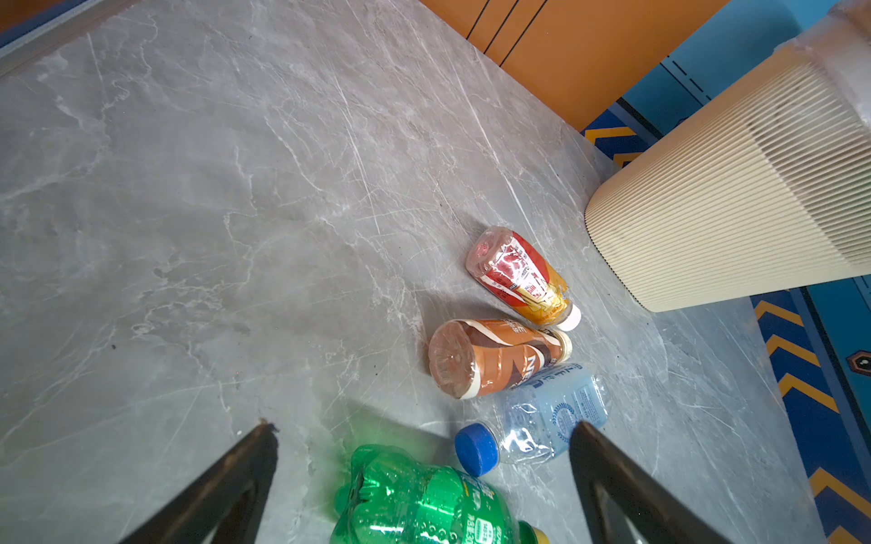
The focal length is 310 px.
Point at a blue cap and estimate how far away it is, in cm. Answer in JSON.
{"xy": [476, 446], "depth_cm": 22.7}
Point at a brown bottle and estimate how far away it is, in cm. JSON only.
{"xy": [488, 354], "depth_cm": 23.3}
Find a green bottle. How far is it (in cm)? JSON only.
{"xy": [406, 501], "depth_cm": 18.0}
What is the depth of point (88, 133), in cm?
22.0
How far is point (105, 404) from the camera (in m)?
0.178
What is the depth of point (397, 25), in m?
0.438
